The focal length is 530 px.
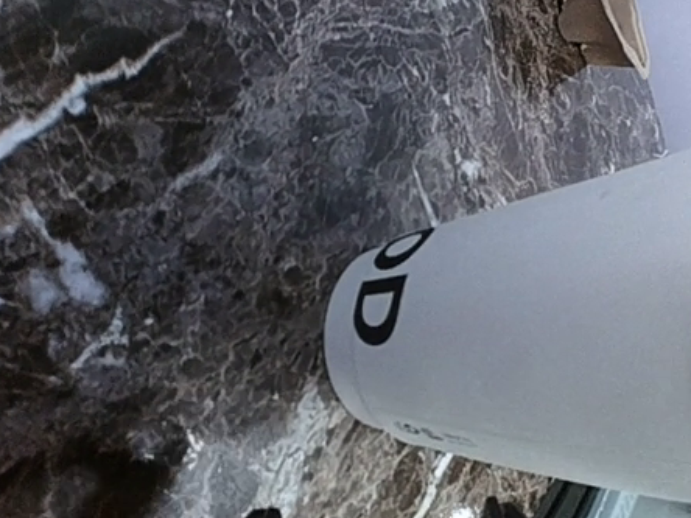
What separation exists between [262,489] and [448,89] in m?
0.169

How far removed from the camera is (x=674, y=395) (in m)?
0.073

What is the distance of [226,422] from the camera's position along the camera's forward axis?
129mm

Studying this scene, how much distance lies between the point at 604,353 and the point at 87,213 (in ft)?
0.357

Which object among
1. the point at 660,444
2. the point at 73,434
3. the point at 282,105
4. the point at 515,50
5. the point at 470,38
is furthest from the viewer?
the point at 515,50

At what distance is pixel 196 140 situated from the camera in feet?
0.430

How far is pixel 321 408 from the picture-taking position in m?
0.151

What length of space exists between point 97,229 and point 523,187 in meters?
0.203

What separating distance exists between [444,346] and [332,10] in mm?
121

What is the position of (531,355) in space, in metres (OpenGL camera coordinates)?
(0.036, -0.019, -0.097)

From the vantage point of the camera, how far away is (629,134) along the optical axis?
0.417 metres

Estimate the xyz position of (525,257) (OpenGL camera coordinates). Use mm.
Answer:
(36, 0, -104)

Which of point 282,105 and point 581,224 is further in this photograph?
point 282,105

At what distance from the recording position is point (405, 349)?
4.95 inches

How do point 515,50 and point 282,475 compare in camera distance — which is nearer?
point 282,475

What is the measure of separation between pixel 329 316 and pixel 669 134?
637 millimetres

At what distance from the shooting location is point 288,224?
0.150 metres

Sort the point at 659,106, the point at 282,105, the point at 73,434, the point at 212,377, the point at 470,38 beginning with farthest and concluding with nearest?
1. the point at 659,106
2. the point at 470,38
3. the point at 282,105
4. the point at 212,377
5. the point at 73,434

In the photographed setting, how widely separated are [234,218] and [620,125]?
381mm

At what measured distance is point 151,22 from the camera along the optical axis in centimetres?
12.3

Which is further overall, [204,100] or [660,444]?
[204,100]

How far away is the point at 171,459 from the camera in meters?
0.117

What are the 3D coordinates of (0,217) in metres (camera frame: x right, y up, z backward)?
(-0.072, 0.008, -0.096)
